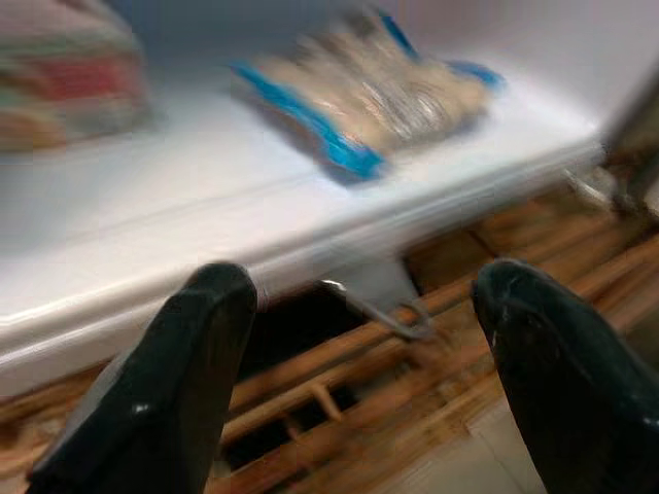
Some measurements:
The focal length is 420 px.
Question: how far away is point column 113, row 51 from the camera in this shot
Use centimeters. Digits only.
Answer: 14.6

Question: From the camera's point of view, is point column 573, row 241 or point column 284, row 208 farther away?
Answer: point column 573, row 241

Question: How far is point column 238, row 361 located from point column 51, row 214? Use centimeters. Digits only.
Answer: 9.7

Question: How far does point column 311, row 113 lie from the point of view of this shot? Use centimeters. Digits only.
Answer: 18.6

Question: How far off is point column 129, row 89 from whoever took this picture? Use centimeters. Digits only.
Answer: 16.4

